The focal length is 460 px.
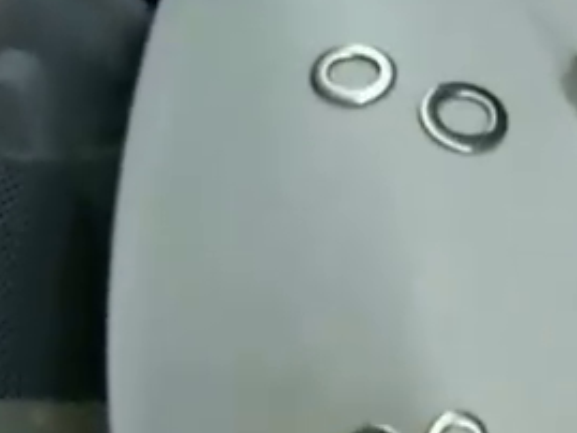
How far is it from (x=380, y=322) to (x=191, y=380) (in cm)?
6.3

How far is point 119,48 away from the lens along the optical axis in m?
0.235

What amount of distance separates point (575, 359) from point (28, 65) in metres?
0.251

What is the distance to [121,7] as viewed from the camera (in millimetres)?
229

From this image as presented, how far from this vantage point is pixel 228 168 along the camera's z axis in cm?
17.4

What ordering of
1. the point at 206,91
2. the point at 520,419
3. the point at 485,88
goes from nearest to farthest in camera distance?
the point at 520,419 → the point at 485,88 → the point at 206,91

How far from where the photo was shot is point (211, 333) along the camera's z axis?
0.144m

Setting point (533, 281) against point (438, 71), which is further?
point (438, 71)

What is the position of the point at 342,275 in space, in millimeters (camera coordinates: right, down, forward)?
(17, 19, 145)

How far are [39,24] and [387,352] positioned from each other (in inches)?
8.43

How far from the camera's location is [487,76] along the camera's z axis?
6.98 inches

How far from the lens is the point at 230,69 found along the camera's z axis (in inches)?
7.94

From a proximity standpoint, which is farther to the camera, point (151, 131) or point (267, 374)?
point (151, 131)

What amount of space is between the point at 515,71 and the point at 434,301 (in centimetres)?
11.5

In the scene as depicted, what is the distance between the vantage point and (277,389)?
131 mm

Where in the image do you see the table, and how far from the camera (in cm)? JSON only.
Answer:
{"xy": [301, 269], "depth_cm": 14.9}

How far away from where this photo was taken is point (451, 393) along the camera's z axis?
4.77 inches

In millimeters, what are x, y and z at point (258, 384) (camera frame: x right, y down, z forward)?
(-10, 51, 133)
